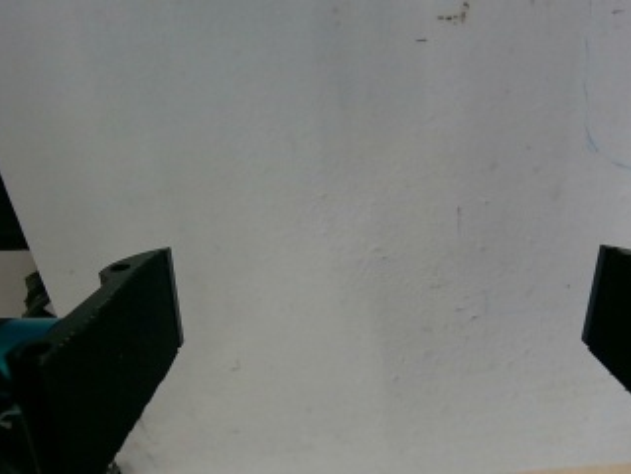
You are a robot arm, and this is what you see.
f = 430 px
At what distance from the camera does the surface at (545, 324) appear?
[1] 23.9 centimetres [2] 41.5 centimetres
1
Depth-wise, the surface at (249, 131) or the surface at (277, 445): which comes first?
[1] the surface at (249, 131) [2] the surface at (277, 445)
1
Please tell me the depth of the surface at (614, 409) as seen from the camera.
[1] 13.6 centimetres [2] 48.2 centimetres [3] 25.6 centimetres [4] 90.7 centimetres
3
